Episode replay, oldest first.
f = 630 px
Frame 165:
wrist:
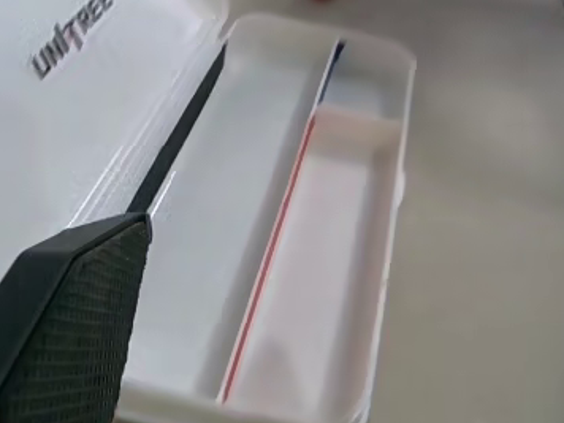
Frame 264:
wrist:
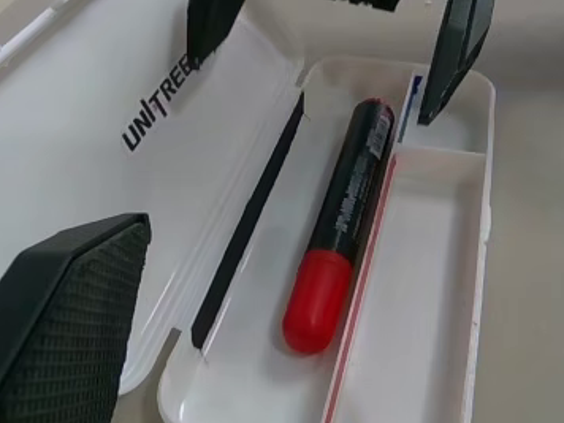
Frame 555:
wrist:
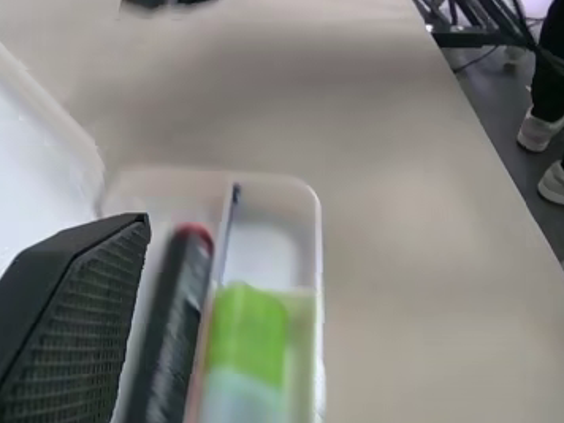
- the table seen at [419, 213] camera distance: 26.9 centimeters
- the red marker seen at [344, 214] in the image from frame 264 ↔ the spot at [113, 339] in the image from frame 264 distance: 15.4 centimeters
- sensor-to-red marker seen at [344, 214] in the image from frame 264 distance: 23.2 centimeters
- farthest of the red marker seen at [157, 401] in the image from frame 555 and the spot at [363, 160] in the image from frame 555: the spot at [363, 160] in the image from frame 555
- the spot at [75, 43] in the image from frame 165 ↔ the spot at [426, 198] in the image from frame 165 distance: 13.5 centimeters
